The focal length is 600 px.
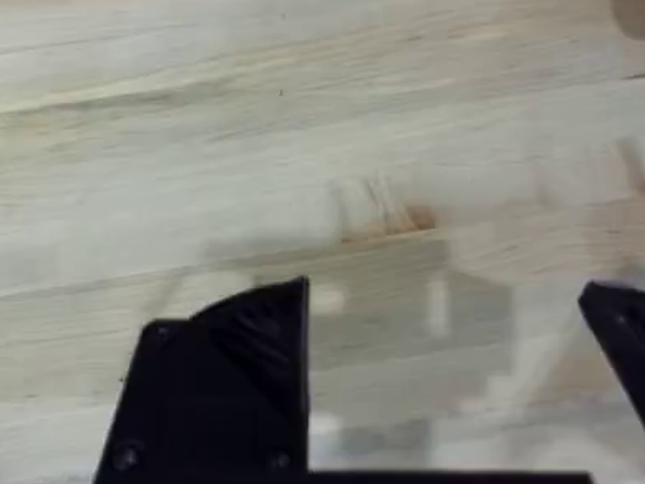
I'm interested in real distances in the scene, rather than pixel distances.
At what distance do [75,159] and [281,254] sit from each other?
0.565 ft

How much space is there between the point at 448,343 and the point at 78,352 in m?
0.275

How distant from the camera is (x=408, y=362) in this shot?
1.466ft

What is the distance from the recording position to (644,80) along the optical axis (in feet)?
1.541

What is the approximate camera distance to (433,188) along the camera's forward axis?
45.9cm

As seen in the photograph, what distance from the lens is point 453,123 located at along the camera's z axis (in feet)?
1.523

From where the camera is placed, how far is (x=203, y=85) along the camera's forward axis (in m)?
0.464

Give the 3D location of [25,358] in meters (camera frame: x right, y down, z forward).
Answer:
(-0.221, 0.087, 0.443)

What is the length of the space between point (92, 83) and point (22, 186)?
0.094m

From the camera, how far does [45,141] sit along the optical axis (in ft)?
1.504

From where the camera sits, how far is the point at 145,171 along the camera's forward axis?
45.7cm

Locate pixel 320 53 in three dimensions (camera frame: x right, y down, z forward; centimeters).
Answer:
(-0.1, -14.4, 46.8)

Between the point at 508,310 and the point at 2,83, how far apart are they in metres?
0.421

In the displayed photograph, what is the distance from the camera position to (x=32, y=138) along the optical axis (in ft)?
1.504

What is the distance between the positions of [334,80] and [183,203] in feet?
0.486

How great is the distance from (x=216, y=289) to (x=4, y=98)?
0.220m

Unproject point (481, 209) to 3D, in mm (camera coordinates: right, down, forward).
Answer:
(120, -24, 458)

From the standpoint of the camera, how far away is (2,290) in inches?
17.62
